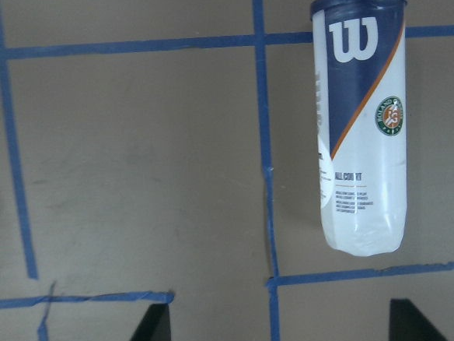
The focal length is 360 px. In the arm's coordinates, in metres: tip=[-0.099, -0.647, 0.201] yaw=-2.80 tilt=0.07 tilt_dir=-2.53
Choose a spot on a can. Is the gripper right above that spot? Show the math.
Can: pixel (358, 26)
Where the gripper would land: (250, 219)
Offset right in the image ≈ 0.080 m
Offset up in the image ≈ 0.162 m
Image right, in the arm's axes = (cos(yaw), sin(yaw)) = (cos(-2.80), sin(-2.80)) = (-0.942, -0.335)
Image up, in the arm's axes = (-sin(yaw), cos(yaw)) = (0.335, -0.942)
Move = offset right * image right + offset up * image up = 0.080 * (-0.942, -0.335) + 0.162 * (0.335, -0.942) = (-0.021, -0.179) m
Target = tip + move = (-0.099, -0.647) + (-0.021, -0.179) = (-0.120, -0.826) m
Distance to move = sqrt((-0.021)^2 + (-0.179)^2) = 0.180 m
Lined up (within 0.02 m)? 0.180 >= 0.02, so no
